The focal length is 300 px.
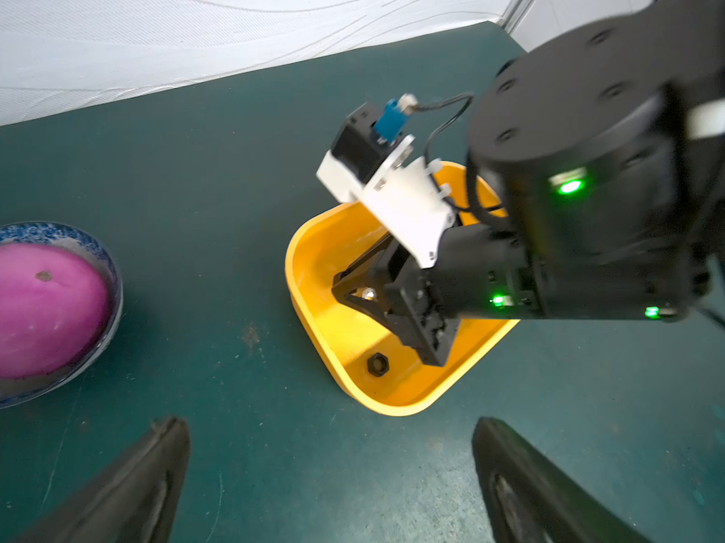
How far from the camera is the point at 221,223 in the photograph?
11.61 inches

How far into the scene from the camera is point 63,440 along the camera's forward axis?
7.74 inches

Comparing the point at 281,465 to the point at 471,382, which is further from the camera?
the point at 471,382

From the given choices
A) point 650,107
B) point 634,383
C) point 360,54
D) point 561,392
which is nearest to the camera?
point 650,107

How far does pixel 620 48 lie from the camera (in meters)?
0.103

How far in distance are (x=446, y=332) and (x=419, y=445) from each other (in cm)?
12.3

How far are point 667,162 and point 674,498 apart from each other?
402mm

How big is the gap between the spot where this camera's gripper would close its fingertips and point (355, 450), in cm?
18.7

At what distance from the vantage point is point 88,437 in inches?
7.96

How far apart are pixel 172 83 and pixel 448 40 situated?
48.1 centimetres

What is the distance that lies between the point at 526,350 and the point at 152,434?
361 mm

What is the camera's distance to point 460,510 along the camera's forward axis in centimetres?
27.0

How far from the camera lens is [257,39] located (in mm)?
367

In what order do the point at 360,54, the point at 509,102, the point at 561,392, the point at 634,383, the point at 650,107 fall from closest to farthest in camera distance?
the point at 650,107 → the point at 509,102 → the point at 561,392 → the point at 634,383 → the point at 360,54

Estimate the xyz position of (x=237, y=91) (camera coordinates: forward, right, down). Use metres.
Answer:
(0.366, -0.161, -0.214)

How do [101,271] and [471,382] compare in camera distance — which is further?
[471,382]

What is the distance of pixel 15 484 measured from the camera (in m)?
0.181

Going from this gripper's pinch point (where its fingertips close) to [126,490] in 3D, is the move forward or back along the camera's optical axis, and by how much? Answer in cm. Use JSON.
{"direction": "back", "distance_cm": 3.3}

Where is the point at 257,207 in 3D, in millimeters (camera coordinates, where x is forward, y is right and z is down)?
(314, -114, -64)

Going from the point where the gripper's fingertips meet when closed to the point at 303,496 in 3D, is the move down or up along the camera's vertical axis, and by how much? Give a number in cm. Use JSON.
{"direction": "down", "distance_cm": 11.4}

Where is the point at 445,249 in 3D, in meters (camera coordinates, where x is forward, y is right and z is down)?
(0.197, 0.050, -0.013)

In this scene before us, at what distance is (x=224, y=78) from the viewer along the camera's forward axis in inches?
14.47

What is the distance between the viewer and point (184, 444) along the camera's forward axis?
0.090 m

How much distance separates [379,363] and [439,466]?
0.094 meters

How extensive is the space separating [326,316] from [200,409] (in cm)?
12.6

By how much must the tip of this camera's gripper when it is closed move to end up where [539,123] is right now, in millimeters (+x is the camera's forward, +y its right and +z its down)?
(11, 68, -94)

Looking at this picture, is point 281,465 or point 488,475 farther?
point 281,465
